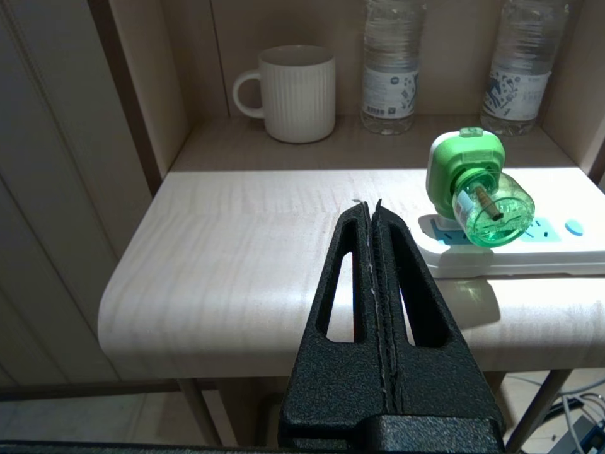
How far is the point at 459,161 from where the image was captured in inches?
10.76

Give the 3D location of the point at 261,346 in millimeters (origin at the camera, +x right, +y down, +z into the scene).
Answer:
(-32, 93, 322)

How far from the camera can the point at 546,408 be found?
520 millimetres

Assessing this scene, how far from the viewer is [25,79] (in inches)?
24.37

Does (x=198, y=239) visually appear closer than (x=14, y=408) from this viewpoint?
Yes

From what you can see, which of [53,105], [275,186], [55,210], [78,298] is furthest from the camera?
[78,298]

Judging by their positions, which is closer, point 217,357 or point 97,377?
point 217,357

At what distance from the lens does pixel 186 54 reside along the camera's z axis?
52.0 centimetres

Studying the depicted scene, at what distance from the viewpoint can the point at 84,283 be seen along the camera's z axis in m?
0.916

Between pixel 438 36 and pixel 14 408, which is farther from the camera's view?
pixel 14 408

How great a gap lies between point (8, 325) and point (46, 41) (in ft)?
2.487

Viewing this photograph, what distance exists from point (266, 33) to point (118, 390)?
1.005 meters

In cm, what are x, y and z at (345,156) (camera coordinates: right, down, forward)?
(5.1, -8.5, 48.8)

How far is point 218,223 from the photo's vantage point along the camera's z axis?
398 millimetres

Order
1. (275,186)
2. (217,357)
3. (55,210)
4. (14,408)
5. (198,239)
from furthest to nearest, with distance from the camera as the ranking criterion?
1. (14,408)
2. (55,210)
3. (275,186)
4. (198,239)
5. (217,357)

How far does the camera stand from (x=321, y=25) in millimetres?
507

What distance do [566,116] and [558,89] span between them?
0.135 feet

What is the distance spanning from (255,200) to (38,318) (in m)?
0.855

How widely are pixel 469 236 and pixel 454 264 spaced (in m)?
0.064

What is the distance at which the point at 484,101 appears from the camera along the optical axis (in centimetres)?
51.1

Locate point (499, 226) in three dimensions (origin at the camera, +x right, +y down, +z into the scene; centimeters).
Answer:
(12.5, -0.1, 25.0)

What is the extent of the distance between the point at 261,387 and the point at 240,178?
67.1 cm

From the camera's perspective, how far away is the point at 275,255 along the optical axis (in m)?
0.359
